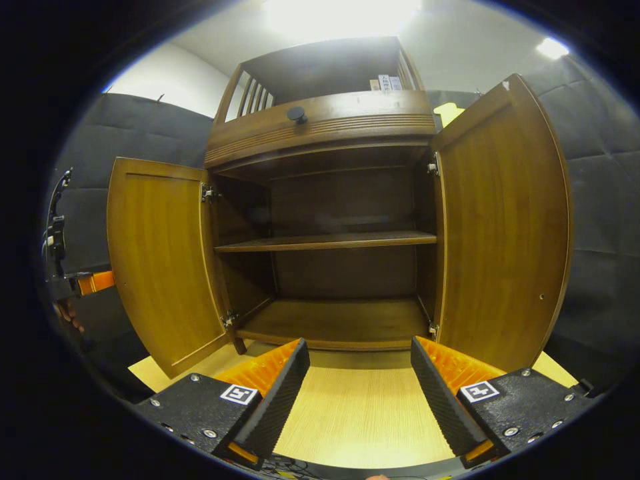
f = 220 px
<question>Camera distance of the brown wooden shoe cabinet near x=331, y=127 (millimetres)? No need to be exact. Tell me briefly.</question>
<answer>The brown wooden shoe cabinet near x=331, y=127 sits about 392 mm away.</answer>
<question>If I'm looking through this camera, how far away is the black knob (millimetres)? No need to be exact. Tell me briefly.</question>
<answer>Somewhere near 371 mm.</answer>
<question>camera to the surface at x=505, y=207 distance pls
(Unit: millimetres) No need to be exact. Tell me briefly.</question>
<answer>Depth: 168 mm.</answer>
